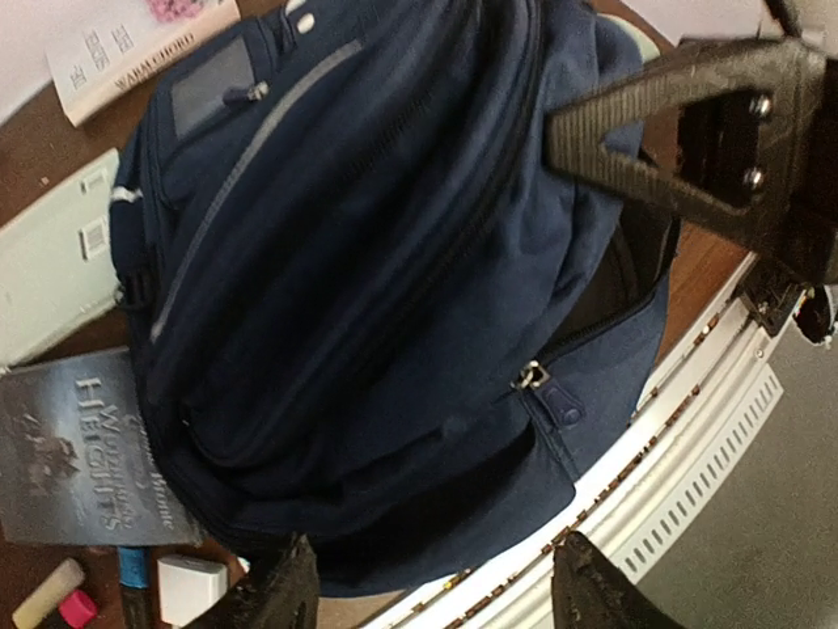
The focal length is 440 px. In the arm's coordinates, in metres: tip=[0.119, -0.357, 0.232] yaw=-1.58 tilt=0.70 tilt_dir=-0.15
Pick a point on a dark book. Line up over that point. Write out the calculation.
Dark book: pixel (85, 446)
Where the gripper would land: (416, 517)
Error right in the image ≈ -0.244 m
Error up in the image ≈ 0.005 m
Image right, in the arm's axes = (cos(yaw), sin(yaw)) = (cos(-1.58), sin(-1.58)) = (-0.009, -1.000)
Image up, in the arm's axes = (-sin(yaw), cos(yaw)) = (1.000, -0.009)
Move = error right * image right + error up * image up = -0.244 * (-0.009, -1.000) + 0.005 * (1.000, -0.009) = (0.007, 0.244) m
New position = tip + move = (0.119, -0.357) + (0.007, 0.244) = (0.126, -0.113) m
Length of the move = sqrt(0.007^2 + 0.244^2) = 0.244 m
Lined up already (within 0.02 m)? 0.244 >= 0.02, so no
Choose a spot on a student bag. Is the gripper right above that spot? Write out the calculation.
Student bag: pixel (380, 302)
Where the gripper would land: (416, 517)
Error right in the image ≈ -0.015 m
Error up in the image ≈ 0.059 m
Image right, in the arm's axes = (cos(yaw), sin(yaw)) = (cos(-1.58), sin(-1.58)) = (-0.009, -1.000)
Image up, in the arm's axes = (-sin(yaw), cos(yaw)) = (1.000, -0.009)
Move = error right * image right + error up * image up = -0.015 * (-0.009, -1.000) + 0.059 * (1.000, -0.009) = (0.059, 0.014) m
New position = tip + move = (0.119, -0.357) + (0.059, 0.014) = (0.178, -0.343) m
Length of the move = sqrt(0.059^2 + 0.014^2) = 0.061 m
Lined up (within 0.02 m)? 0.061 >= 0.02, so no
